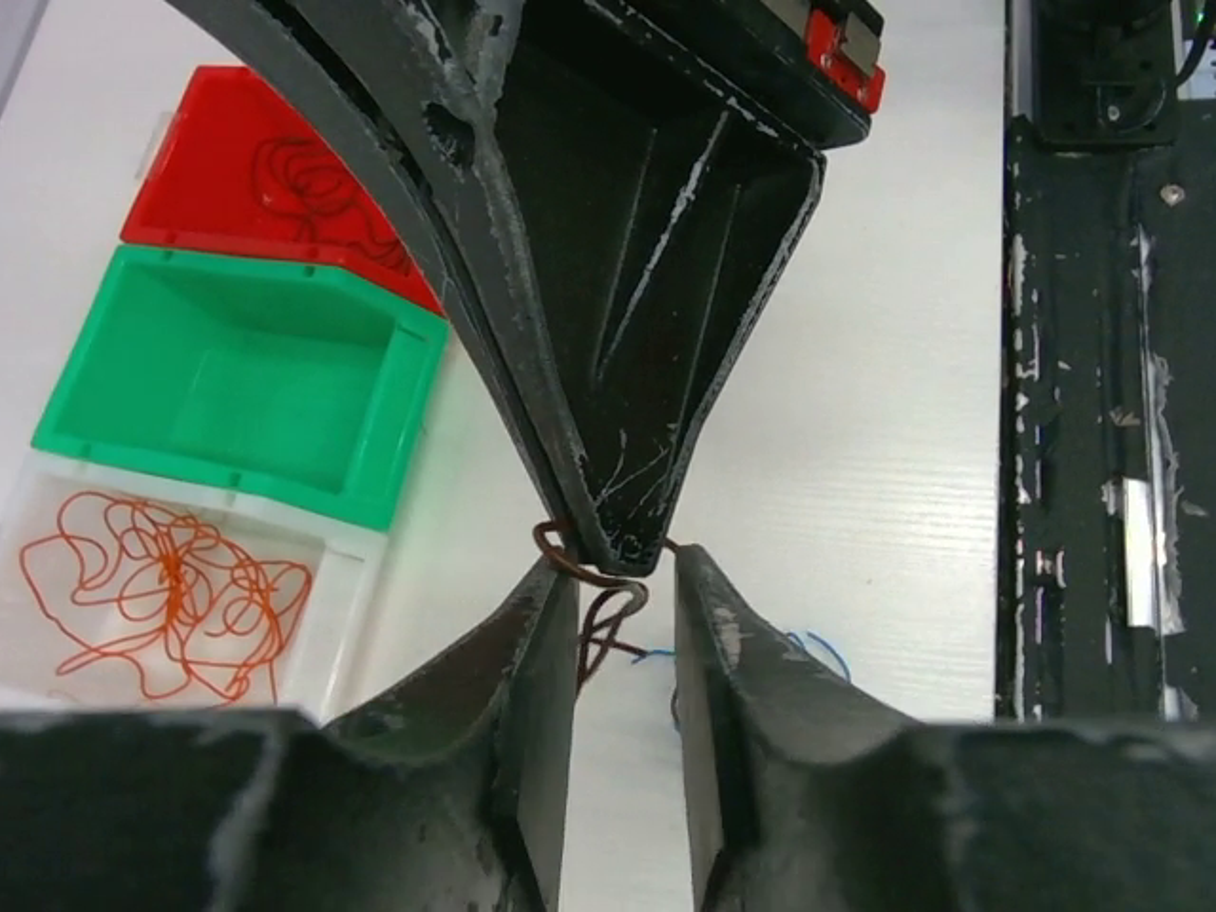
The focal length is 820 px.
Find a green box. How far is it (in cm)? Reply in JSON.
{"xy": [251, 369], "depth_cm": 49.7}
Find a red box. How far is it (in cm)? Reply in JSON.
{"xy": [251, 190], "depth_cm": 51.8}
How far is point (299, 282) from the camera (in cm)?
41.8
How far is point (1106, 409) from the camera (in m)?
0.40
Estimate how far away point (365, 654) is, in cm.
43.1
